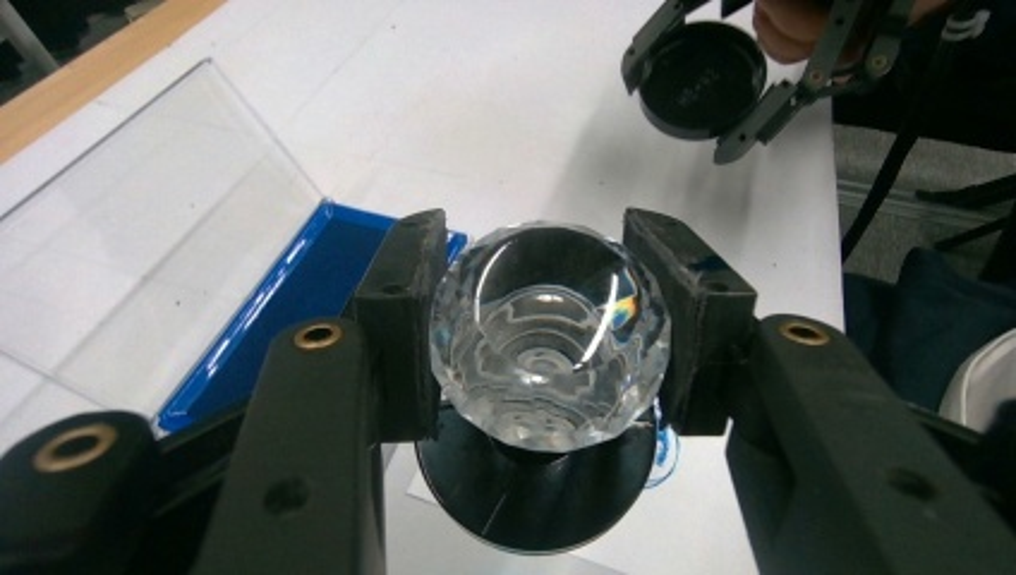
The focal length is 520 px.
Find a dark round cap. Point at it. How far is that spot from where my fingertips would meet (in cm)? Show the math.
Where the fingertips would meet: pixel (531, 265), depth ≈ 10.8 cm
Dark round cap: pixel (700, 89), depth ≈ 22.9 cm
Ahead = object depth - fingertip depth = 22.9 - 10.8 = 12.1 cm
Right of the fingertips ≈ 8.0 cm
Down from the fingertips ≈ -8.3 cm
Straight-line distance = sqrt(ahead^2 + right^2 + down^2) = sqrt(12.1^2 + 8.0^2 + (-8.3)^2) = 16.7 cm
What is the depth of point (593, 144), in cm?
32.6
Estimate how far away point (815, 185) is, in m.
0.299
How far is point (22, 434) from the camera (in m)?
0.223
